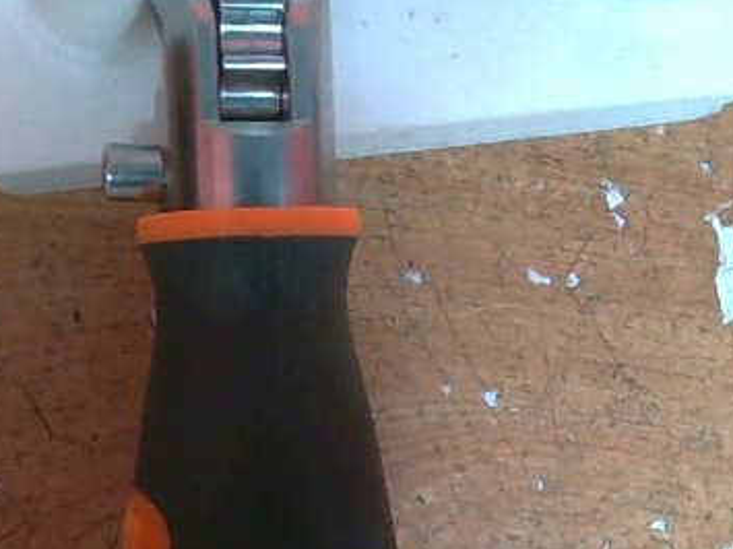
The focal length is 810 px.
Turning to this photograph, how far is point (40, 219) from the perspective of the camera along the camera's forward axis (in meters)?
0.113

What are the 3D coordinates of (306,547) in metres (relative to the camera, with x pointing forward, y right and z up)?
(0.082, -0.006, -0.029)

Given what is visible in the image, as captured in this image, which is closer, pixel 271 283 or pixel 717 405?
pixel 271 283

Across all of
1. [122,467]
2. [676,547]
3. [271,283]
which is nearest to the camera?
[271,283]

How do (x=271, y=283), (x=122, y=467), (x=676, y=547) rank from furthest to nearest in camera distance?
(x=676, y=547) > (x=122, y=467) > (x=271, y=283)

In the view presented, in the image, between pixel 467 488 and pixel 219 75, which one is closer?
pixel 219 75

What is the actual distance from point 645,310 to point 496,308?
2.6cm

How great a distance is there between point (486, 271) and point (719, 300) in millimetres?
42

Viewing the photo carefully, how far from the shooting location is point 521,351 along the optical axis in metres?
0.131

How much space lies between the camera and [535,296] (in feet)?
0.433

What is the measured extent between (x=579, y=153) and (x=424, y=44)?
3.6 centimetres

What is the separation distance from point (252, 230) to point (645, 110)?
0.071m

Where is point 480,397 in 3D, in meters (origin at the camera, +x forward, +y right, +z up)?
(0.129, 0.018, -0.020)

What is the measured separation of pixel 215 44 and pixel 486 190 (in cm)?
5.6

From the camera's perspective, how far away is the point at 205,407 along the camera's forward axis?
85 millimetres

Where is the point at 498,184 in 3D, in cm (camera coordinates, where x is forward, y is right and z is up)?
(13.1, 2.1, 1.4)

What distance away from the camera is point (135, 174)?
9.3cm

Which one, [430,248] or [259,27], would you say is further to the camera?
[430,248]

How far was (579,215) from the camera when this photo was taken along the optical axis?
135mm

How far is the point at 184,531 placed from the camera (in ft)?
0.271

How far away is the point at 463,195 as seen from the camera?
0.130 m

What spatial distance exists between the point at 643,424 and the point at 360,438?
67 millimetres

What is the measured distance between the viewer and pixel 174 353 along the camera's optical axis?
3.46 inches
